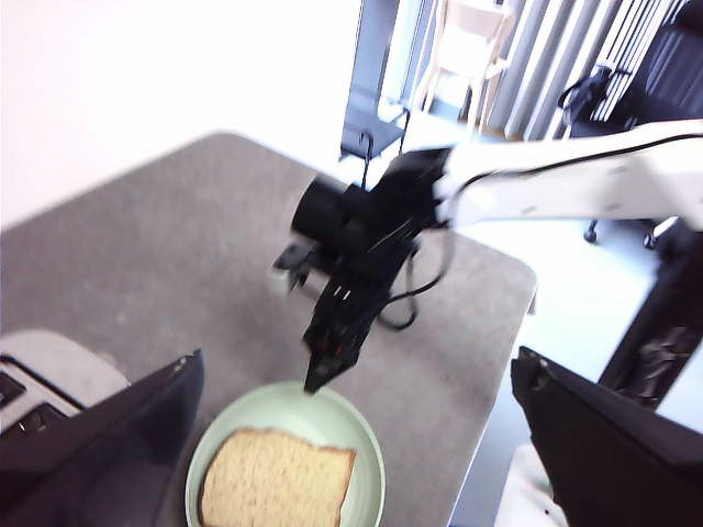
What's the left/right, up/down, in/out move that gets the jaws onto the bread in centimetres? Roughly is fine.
2 cm left, then 0 cm down, then 3 cm back
